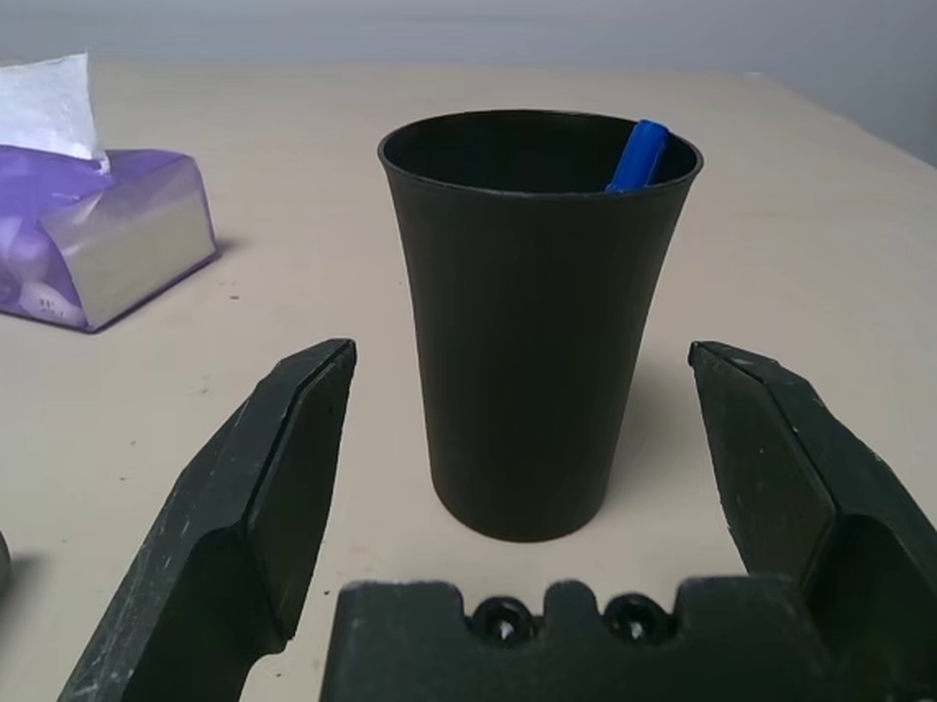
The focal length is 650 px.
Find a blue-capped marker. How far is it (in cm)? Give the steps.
Position in the image: (640, 156)
Endpoints: (622, 152), (658, 168)
Apparent size = √((658 - 622)² + (168 - 152)²) = 39 px
Actual size ≈ 1.1 cm
Distance = focal length · actual size / apparent size = 650 · 1.1 / 39 = 18.3 cm
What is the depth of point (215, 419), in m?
0.26
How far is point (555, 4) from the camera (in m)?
1.20
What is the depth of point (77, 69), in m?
0.30
